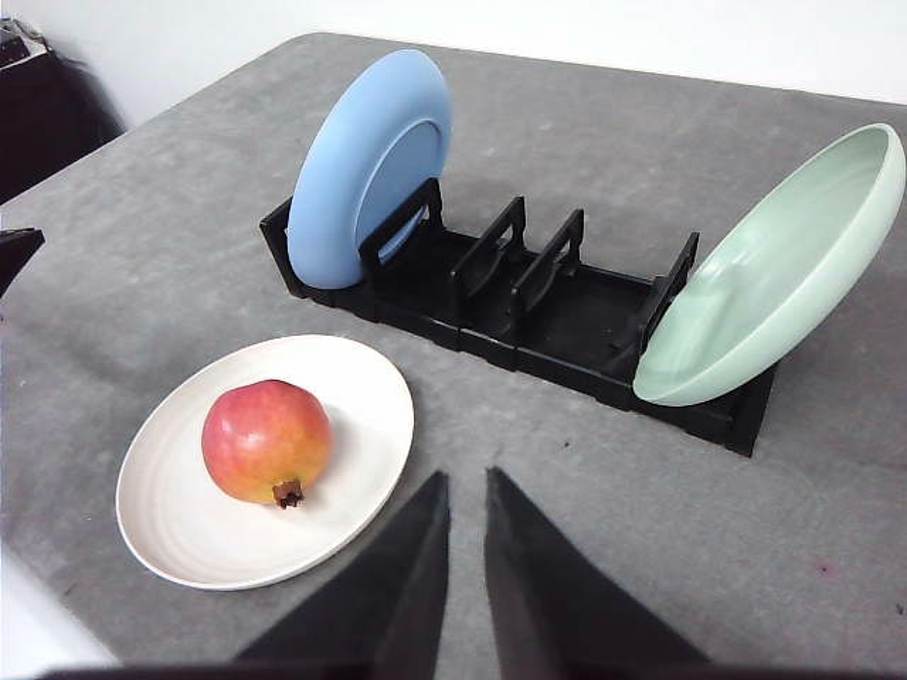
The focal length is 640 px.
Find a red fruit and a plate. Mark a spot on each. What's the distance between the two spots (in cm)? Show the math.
Red fruit: pixel (265, 432), depth ≈ 38.6 cm
Plate: pixel (206, 539), depth ≈ 41.2 cm
Gap in the image plane ≈ 8.5 cm
Depth gap = 41.2 − 38.6 = 2.6 cm
Distance = √(gap in the image plane² + depth gap²) = √(8.5² + 2.6²) = 8.9 cm
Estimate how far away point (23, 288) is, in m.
0.662
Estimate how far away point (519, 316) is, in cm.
45.7
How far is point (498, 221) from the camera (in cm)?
50.9
